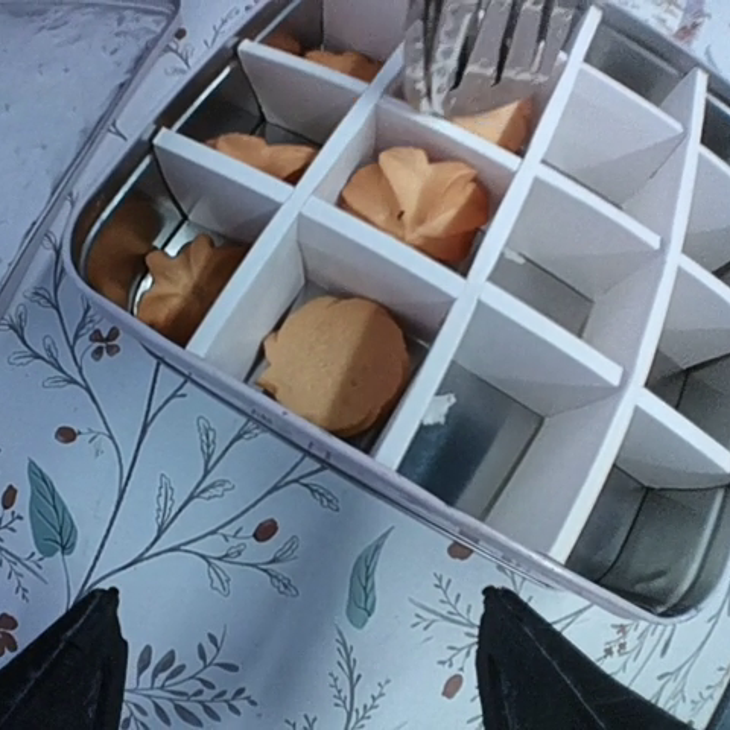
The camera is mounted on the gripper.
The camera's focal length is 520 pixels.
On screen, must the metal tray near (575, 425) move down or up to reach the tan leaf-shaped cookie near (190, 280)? Up
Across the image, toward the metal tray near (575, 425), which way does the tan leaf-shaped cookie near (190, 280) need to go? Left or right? Right
